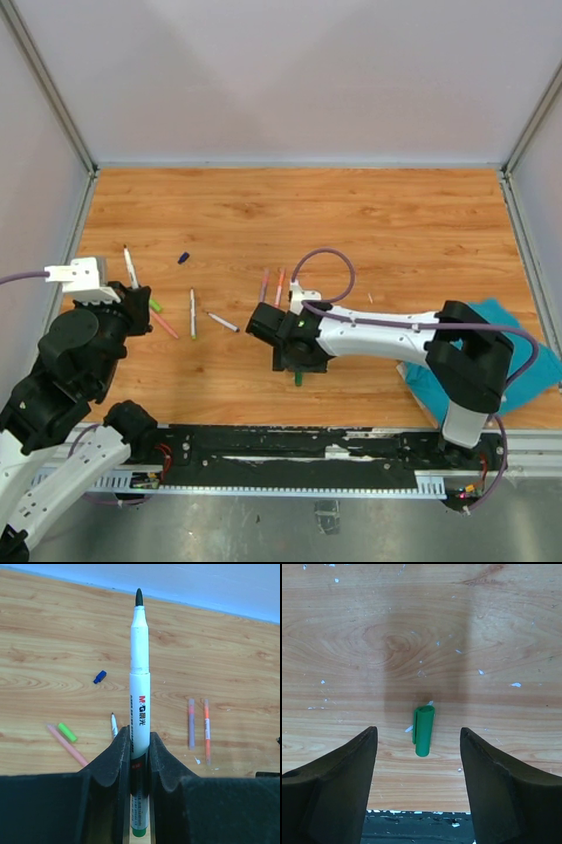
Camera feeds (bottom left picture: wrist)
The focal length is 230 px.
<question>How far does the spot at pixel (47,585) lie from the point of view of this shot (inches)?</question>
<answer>23.6</answer>
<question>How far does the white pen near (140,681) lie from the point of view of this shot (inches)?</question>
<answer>4.1</answer>
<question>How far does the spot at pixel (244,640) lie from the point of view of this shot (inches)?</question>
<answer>26.7</answer>
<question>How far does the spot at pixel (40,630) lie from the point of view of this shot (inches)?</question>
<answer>20.6</answer>
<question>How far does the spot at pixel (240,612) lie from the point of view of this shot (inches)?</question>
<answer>29.1</answer>
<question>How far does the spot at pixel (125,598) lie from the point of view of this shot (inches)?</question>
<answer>25.4</answer>
